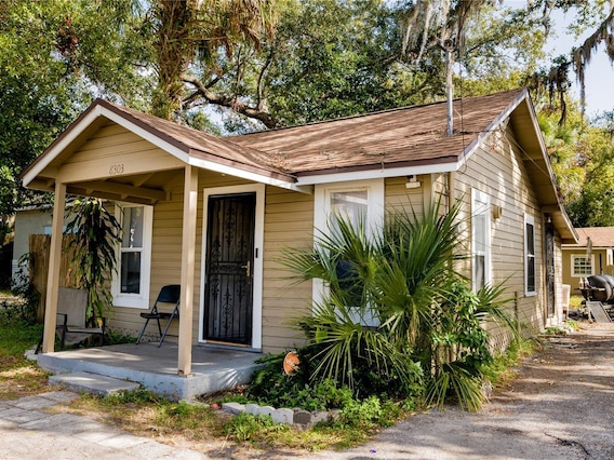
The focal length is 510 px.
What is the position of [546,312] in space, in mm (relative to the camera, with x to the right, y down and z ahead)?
(5712, 1972, 12170)

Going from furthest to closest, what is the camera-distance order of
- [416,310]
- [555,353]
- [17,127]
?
[17,127] > [555,353] > [416,310]

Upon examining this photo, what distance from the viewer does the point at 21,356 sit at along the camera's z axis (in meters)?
7.73

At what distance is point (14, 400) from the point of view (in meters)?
5.51

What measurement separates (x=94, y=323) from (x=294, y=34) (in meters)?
14.0

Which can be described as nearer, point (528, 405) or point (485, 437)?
point (485, 437)

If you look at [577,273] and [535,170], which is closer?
[535,170]

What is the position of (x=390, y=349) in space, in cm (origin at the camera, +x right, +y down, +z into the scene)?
(85, 122, 522)

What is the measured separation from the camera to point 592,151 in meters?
27.8

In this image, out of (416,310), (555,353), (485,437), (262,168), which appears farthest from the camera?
(555,353)

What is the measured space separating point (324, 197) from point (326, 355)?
2.41m

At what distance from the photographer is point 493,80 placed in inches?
793

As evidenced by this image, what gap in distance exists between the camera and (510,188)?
370 inches

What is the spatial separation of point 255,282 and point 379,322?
2171 mm

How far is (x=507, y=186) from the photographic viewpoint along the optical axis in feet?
30.2

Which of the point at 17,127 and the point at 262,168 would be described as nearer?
the point at 262,168

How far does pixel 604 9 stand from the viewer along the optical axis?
58.6ft

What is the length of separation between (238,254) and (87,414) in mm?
3393

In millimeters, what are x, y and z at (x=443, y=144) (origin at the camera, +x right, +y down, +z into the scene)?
(1702, -1069, 6370)

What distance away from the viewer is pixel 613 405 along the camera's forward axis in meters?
5.51

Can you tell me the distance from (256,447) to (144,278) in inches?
208

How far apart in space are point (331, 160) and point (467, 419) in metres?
3.63

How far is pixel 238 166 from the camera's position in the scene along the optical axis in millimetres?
5979
